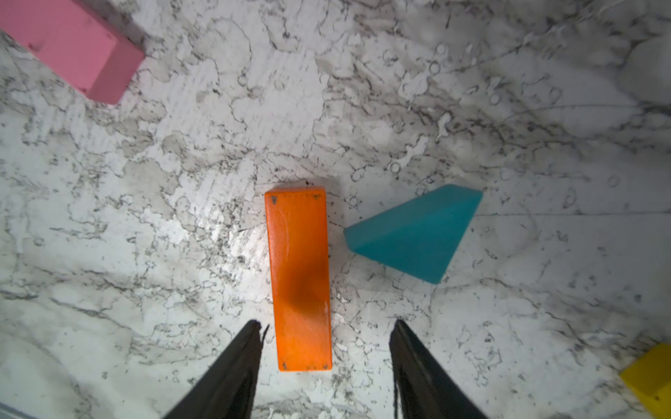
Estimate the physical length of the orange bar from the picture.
8.8 centimeters
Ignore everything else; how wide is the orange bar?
2.7 centimeters
